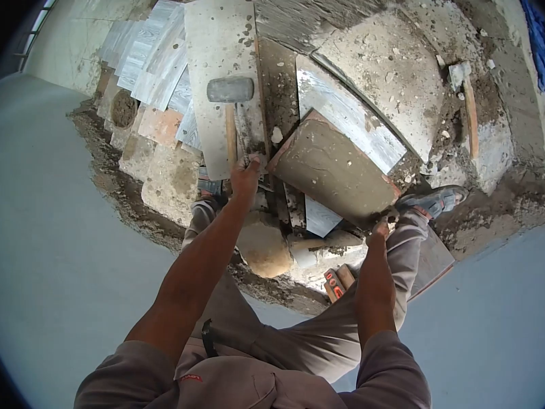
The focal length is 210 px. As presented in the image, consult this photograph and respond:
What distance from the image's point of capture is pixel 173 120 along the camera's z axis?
731mm

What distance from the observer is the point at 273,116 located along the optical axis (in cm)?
47.8

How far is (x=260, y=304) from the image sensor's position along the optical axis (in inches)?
36.33

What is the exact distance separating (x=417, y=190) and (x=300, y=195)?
0.436 m

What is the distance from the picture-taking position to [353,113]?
1.490ft

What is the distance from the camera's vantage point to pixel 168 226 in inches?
40.14

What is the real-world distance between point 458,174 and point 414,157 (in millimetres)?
470

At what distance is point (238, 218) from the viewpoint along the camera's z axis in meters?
0.398

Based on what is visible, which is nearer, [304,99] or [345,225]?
[304,99]

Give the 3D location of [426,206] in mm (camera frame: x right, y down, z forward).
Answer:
(501, 2, 553)

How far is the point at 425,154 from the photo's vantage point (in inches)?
16.64

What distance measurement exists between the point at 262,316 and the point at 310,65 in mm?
940

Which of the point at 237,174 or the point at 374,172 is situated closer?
the point at 237,174

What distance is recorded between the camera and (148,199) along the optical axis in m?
1.018

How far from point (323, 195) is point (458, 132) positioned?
0.507m

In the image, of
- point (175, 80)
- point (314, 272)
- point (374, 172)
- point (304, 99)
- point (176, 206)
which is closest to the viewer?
point (304, 99)

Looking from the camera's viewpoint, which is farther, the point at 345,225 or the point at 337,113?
the point at 345,225

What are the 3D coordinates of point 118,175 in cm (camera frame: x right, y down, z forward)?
(-99.4, -19.6, 107.0)

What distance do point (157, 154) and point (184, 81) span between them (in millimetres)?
429

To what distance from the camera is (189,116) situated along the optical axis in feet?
2.042

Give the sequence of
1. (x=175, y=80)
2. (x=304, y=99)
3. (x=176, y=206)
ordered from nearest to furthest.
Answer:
(x=304, y=99) < (x=175, y=80) < (x=176, y=206)

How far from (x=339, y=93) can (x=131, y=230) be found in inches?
39.61

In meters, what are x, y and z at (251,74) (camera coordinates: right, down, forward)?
(-0.064, -0.355, 0.491)
